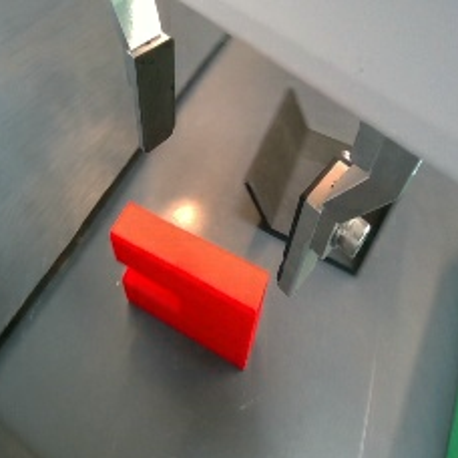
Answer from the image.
### Is the red block more than 20 centimetres wide, edge to edge?
(A) Yes (B) No
B

### Report the longest visible dimension of the red block.
(A) 14.3 centimetres (B) 10.1 centimetres (C) 7.1 centimetres (D) 20.2 centimetres
B

